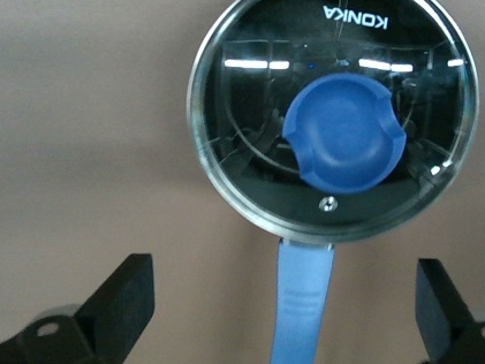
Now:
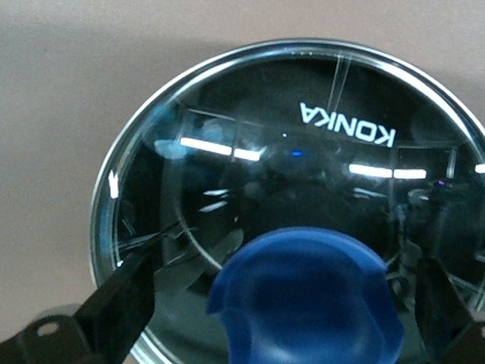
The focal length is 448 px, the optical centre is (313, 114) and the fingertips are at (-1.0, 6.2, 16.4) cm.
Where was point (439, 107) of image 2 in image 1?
[418, 4]
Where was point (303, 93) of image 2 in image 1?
[320, 6]
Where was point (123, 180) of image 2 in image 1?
[202, 95]
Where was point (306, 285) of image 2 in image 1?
[343, 113]
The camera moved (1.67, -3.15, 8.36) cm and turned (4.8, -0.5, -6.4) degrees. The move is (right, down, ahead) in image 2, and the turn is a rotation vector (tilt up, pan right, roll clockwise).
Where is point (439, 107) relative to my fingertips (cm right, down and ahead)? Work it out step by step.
Same point in image 1: (418, 4)
Lens distortion: small
Corrected for the turn = (418, 4) rotated by (-4.8, 0.5, 6.4) degrees = (430, 55)
Parallax in y = 55 - 107 = -52 px
Pixels from centre = 55 - 114 = -59 px
Depth = (focal length * move down - pixels from centre * move ahead) / parallax = (448 * (-3.15) - (-59) * 8.36) / (-52) = (-1411.2 - (-493.24)) / (-52) = -917.96 / (-52) = 17.7 cm
Right of the camera = (x - centre x) * depth / focal length = (439 - 313) * 17.7 / 448 = 5.0 cm
Down from the camera = (y - centre y) * depth / focal length = (107 - 114) * 17.7 / 448 = -0.3 cm
Offset = (right, down, depth) - fingertips = (5.0, -0.3, 17.7) - (-1.0, 6.2, 16.4) = (6.0, -6.5, 1.3) cm
Between the fingers? no
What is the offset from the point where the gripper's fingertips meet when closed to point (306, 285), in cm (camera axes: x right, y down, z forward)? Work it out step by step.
Same point in image 1: (343, 113)
Lens distortion: small
Corrected for the turn = (343, 113) rotated by (-4.8, 0.5, 6.4) degrees = (345, 154)
Parallax in y = 154 - 285 = -131 px
Pixels from centre = 154 - 114 = 40 px
Depth = (focal length * move down - pixels from centre * move ahead) / parallax = (448 * (-3.15) - 40 * 8.36) / (-131) = (-1411.2 - 334.4) / (-131) = -1745.6 / (-131) = 13.3 cm
Right of the camera = (x - centre x) * depth / focal length = (306 - 313) * 13.3 / 448 = -0.2 cm
Down from the camera = (y - centre y) * depth / focal length = (285 - 114) * 13.3 / 448 = 5.1 cm
Offset = (right, down, depth) - fingertips = (-0.2, 5.1, 13.3) - (-1.0, 6.2, 16.4) = (0.8, -1.1, -3.1) cm
Between the fingers? maybe
